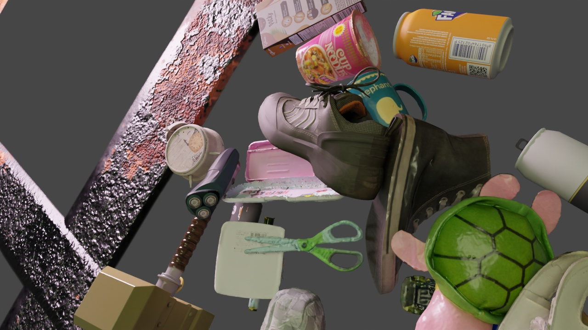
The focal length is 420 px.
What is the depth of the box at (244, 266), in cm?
63.4
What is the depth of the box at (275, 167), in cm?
64.9
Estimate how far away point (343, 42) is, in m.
0.61
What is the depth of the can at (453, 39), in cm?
57.9
